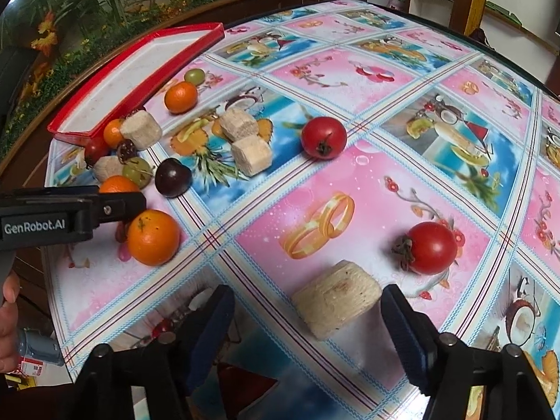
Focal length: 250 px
Q1. When the tomato at [323, 137] is moved to the pale beige chunk at [238, 124], does it go right or left in the photo?
A1. left

Q2. Reply with right or left: which side of the block at [343, 291] is the pale beige chunk at [238, 124] on in the image?
A2. left

Q3. Which way, closer to the camera or farther from it, must the tomato at [323, 137] be carried to arrive at the block at [343, 291]?
A3. closer

Q4. compared to the block at [343, 291], is the pale beige chunk at [238, 124] farther from or closer to the camera?
A4. farther

Q5. Starting at the block at [343, 291] in the picture, would you move down or up to reach the pale beige chunk at [238, 124]?
A5. up

Q6. relative to the tomato at [323, 137], is the block at [343, 291] down or up in the photo
A6. down

Q7. Does the width of the tomato at [323, 137] exceed 1.6 in? Write 1 for yes and 0 for no.
A7. 0

Q8. The block at [343, 291] wider than 2.8 in? Write 1 for yes and 0 for no.
A8. 0

